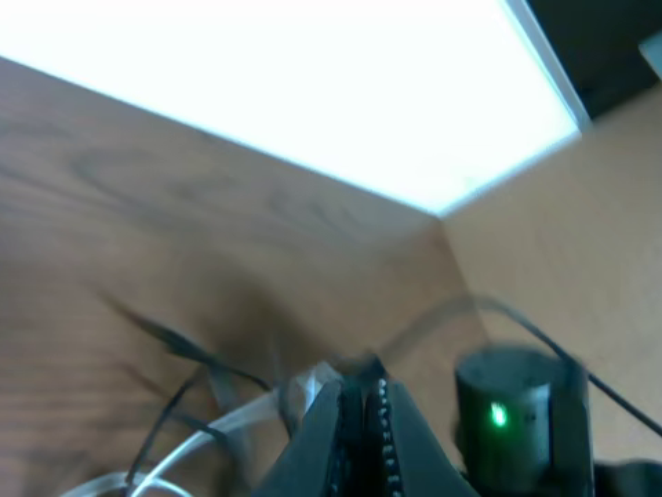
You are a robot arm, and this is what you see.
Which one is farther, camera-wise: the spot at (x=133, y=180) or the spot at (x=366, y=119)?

the spot at (x=366, y=119)

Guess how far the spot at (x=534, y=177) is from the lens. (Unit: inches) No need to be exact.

37 in

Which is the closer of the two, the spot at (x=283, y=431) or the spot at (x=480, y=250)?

the spot at (x=283, y=431)

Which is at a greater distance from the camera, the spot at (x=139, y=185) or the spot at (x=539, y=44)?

the spot at (x=539, y=44)

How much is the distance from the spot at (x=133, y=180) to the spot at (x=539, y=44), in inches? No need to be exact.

23 in

